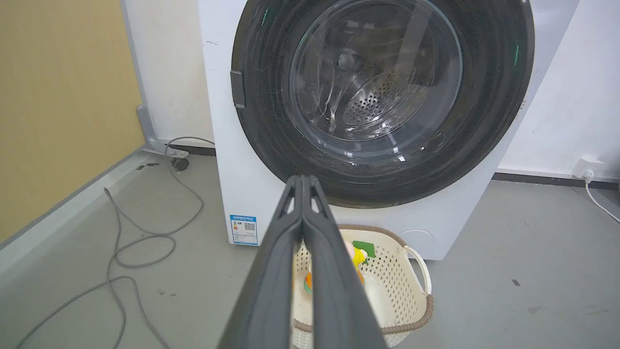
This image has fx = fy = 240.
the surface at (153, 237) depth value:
28.7 inches
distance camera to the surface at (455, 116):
17.2 inches
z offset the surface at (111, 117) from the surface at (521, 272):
6.6 inches
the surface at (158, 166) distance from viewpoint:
42.1 inches
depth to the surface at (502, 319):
22.4 inches
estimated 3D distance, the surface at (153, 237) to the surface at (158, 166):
17.9 inches
